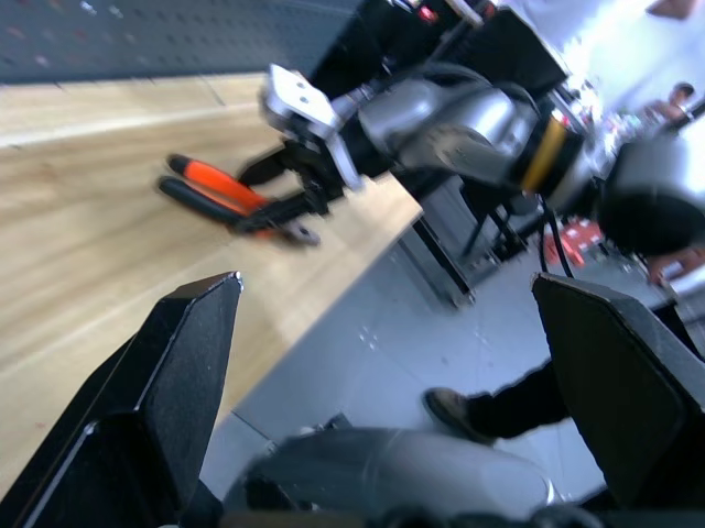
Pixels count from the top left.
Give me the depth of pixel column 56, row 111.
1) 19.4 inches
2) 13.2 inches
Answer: 2
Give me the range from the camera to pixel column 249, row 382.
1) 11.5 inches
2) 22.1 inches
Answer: 1
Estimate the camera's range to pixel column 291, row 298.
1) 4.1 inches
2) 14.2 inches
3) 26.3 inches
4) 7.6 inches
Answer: 2
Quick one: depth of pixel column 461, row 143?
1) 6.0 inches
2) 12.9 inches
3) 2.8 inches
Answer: 2
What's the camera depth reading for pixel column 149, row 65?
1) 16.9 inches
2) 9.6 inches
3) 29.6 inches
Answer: 1
